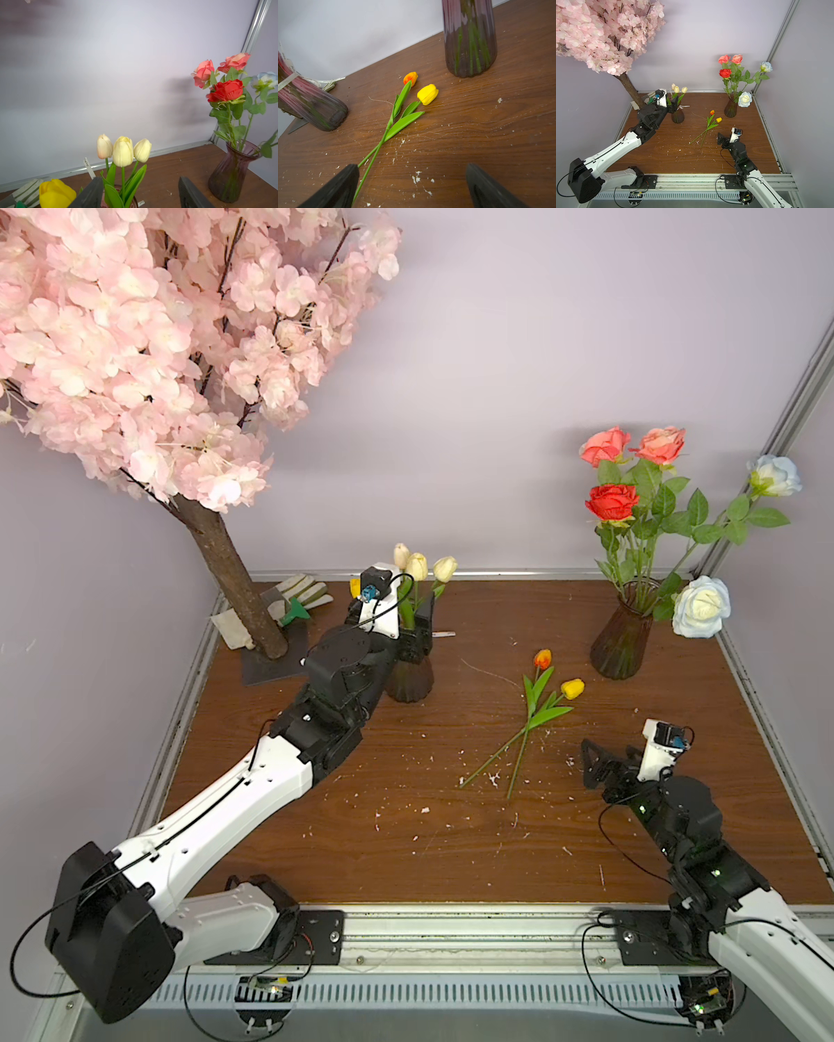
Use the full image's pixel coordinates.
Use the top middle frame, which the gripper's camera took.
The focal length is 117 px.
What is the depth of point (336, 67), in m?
0.672
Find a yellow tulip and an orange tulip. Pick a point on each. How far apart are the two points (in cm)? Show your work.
Yellow tulip: at (427, 94), depth ≈ 24.7 cm
Orange tulip: at (410, 79), depth ≈ 32.3 cm
Difference in the image plane ≈ 5.7 cm
Depth difference = 32.3 − 24.7 = 7.6 cm
Straight-line distance = √(difference in the image plane² + depth difference²) = √(5.7² + 7.6²) = 9.5 cm
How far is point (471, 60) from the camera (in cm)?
22.8
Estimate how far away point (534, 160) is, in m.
0.140
